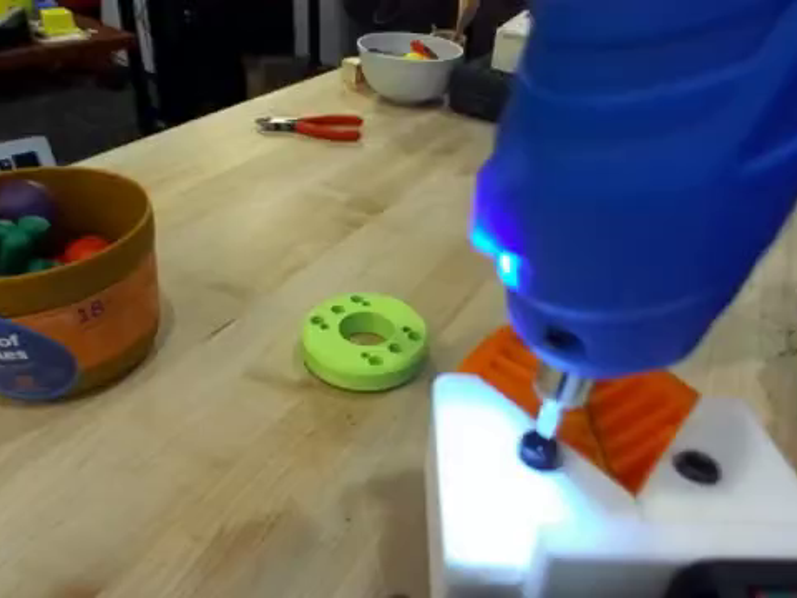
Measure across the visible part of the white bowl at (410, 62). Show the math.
Physical span ≈ 13.0 cm
Edge pixels: (361, 68), (454, 68)
Span in pixels = 454 − 361 = 93 px
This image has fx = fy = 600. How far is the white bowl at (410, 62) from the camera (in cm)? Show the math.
Distance = focal length × physical span / span in pixels = 600 × 13.0 / 93 = 83.9 cm
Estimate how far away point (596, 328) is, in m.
0.121
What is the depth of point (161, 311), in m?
0.454
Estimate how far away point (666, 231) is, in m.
0.101
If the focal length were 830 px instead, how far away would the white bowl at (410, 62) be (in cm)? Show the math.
Distance = focal length × physical span / span in pixels = 830 × 13.0 / 93 = 116.0 cm
